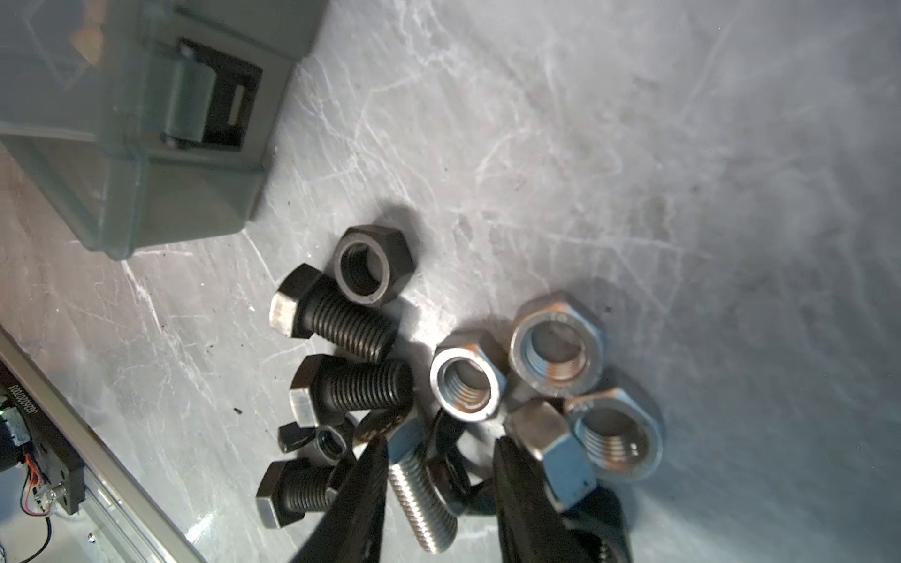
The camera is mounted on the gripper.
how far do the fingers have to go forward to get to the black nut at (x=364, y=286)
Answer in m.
0.034
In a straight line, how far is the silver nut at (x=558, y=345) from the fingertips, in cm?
4.7
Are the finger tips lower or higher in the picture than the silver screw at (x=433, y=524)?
higher
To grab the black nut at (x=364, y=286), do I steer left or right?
left
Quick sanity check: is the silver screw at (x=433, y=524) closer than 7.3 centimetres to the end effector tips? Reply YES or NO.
YES
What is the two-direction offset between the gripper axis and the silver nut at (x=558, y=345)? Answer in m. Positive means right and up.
[0.036, 0.027]
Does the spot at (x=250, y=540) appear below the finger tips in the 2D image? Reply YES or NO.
YES
